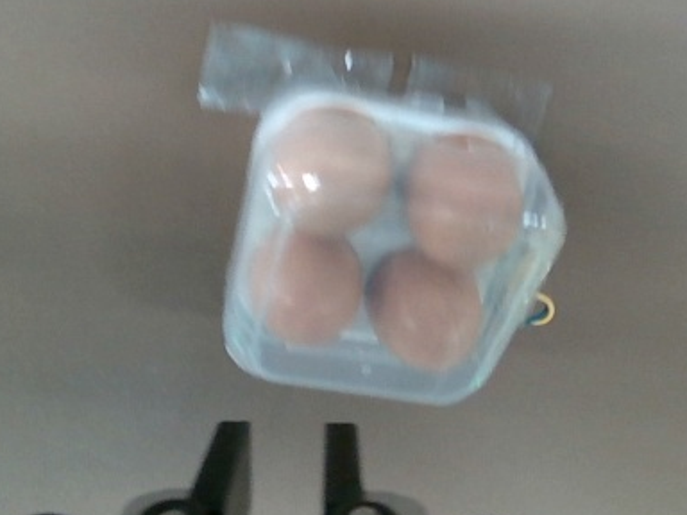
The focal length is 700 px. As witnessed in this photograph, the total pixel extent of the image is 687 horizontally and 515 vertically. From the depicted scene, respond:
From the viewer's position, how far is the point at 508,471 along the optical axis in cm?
37.0

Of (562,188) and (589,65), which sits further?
(562,188)

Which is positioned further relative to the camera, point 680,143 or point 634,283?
point 634,283

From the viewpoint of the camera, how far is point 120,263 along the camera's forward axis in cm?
28.5

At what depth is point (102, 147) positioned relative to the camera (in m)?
0.26

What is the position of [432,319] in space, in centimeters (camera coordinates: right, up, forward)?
(3.2, -2.2, 25.5)

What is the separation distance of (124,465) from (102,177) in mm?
154

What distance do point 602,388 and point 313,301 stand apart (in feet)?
0.58

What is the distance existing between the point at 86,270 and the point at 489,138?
0.557 ft

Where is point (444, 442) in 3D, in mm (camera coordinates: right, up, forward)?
(50, -92, 355)

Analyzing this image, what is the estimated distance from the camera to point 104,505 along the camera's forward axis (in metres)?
0.35

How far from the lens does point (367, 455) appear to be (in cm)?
35.3

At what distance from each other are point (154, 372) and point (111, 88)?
13.3cm

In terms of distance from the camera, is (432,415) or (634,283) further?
(432,415)

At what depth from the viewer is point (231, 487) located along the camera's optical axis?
0.14 metres

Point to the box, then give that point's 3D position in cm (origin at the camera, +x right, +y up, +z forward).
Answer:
(381,376), at (1.7, -5.1, 30.8)

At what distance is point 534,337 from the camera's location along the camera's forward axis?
32.5cm

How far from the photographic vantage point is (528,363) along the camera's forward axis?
0.33 metres
